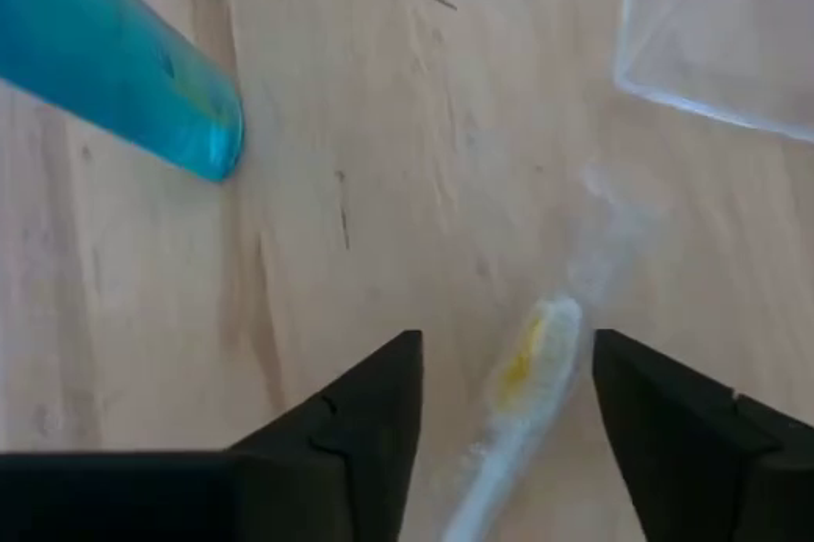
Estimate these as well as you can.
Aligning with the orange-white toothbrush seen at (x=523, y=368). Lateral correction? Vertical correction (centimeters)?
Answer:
right by 0.5 centimetres, down by 1.4 centimetres
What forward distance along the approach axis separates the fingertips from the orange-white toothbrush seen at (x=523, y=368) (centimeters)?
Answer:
1.4 centimetres
